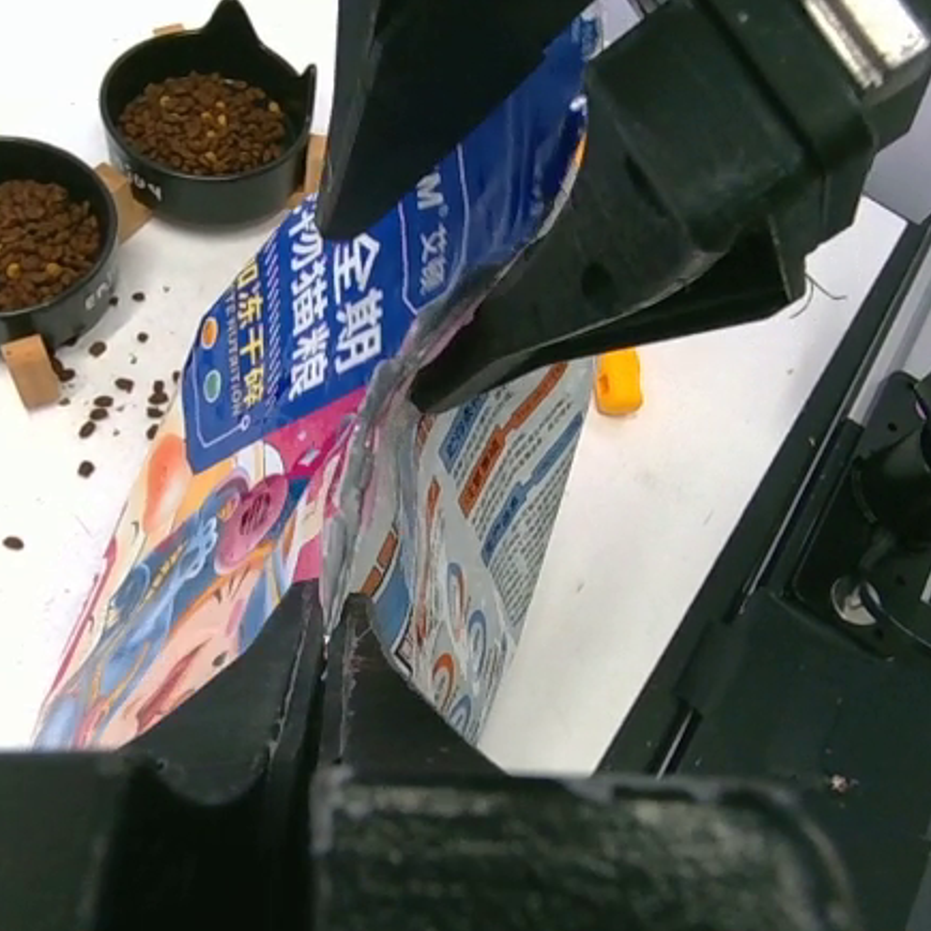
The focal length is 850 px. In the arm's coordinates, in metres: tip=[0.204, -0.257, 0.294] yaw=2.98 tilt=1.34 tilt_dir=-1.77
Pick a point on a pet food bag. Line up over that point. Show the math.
Pet food bag: pixel (217, 555)
Going straight down, the gripper lands at: (271, 802)
Gap right in the image ≈ -0.025 m
Gap up in the image ≈ 0.043 m
Image right, in the arm's axes = (cos(yaw), sin(yaw)) = (cos(2.98), sin(2.98)) = (-0.987, 0.161)
Image up, in the arm's axes = (-sin(yaw), cos(yaw)) = (-0.161, -0.987)
Move = gap right × image right + gap up × image up = -0.025 × (-0.987, 0.161) + 0.043 × (-0.161, -0.987) = (0.018, -0.046) m
Goal = tip + move = (0.204, -0.257) + (0.018, -0.046) = (0.222, -0.303) m
Distance to move = √(0.018² + (-0.046)²) = 0.049 m
Lined up already (within 0.02 m)? 0.049 ≥ 0.02, so no
